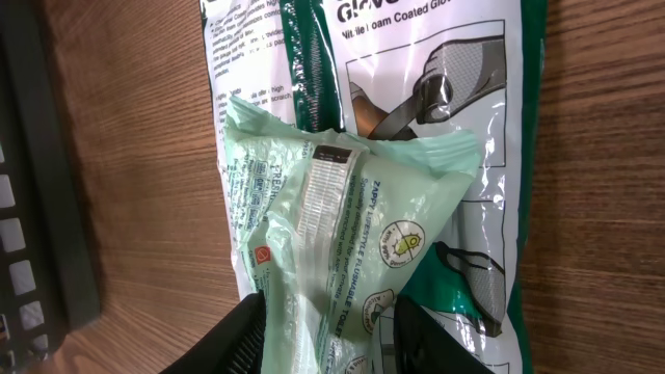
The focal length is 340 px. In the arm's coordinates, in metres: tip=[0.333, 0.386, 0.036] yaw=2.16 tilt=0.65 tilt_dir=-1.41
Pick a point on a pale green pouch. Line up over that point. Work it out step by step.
Pale green pouch: at (343, 249)
Where the gripper would land: (328, 309)
Error right in the image ≈ 0.005 m
Error up in the image ≈ 0.018 m
Image right, in the arm's axes = (cos(yaw), sin(yaw)) = (cos(2.16), sin(2.16)) = (-0.556, 0.831)
Image up, in the arm's axes = (-sin(yaw), cos(yaw)) = (-0.831, -0.556)
Move = error right × image right + error up × image up = 0.005 × (-0.556, 0.831) + 0.018 × (-0.831, -0.556) = (-0.018, -0.006) m
Target = tip + move = (0.333, 0.386) + (-0.018, -0.006) = (0.315, 0.380) m
Length of the move = √((-0.018)² + (-0.006)²) = 0.019 m
Lined up before the move (within 0.02 m)? 0.019 < 0.02, so yes
